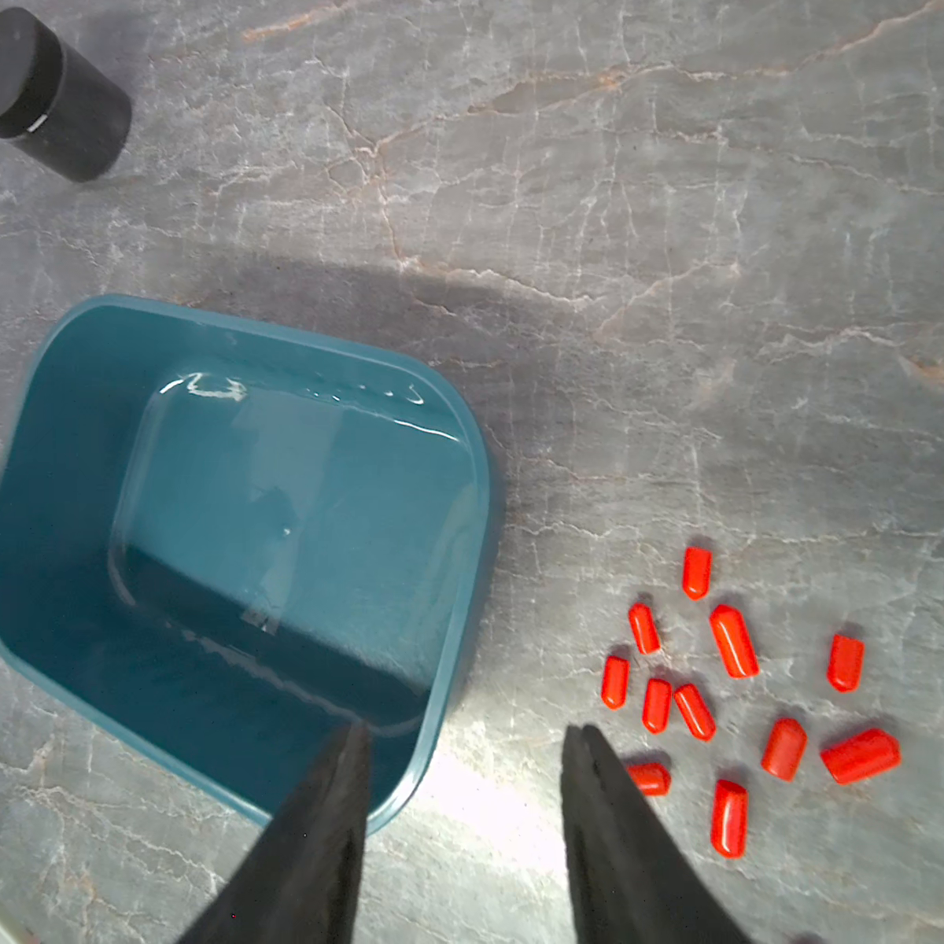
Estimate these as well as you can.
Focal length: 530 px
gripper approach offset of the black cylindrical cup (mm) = 283
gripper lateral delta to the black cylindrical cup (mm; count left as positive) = 239
